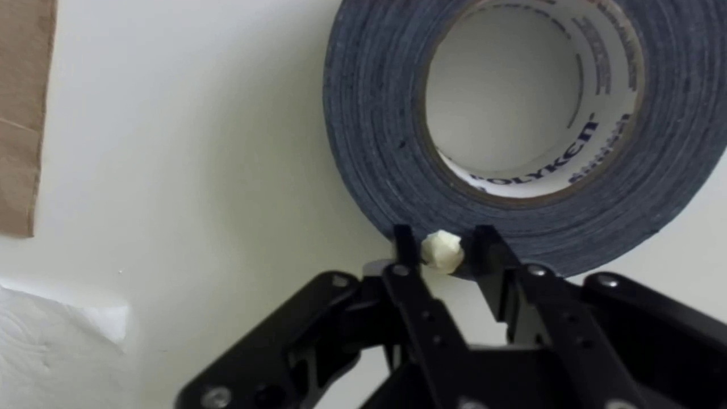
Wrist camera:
<question>Which of the small whitish crumb seen at 443,252 and point 306,226 is the camera farther from? Answer in JSON.</question>
<answer>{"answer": "point 306,226"}</answer>
<question>the depth at the black masking tape seen at 387,130, in mm? Answer in JSON.</question>
<answer>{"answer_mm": 162}</answer>
<question>Judging by depth only, is point 253,231 nearer to the viewer than point 377,208? Answer in JSON.</question>
<answer>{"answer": false}</answer>
<question>How far into the scene is point 463,307, counting from the camera, in mm? Answer in JSON.</question>
<answer>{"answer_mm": 237}</answer>
<question>depth from camera for point 275,260
Give it in mm. Answer in JSON.</question>
<answer>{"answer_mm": 234}</answer>
<question>For this image, determine the depth of point 50,293. Give it in mm. Answer in JSON.</question>
<answer>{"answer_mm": 248}</answer>
<question>Need depth of point 697,279 from the camera. Give it in mm. Answer in JSON.</question>
<answer>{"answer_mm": 223}</answer>
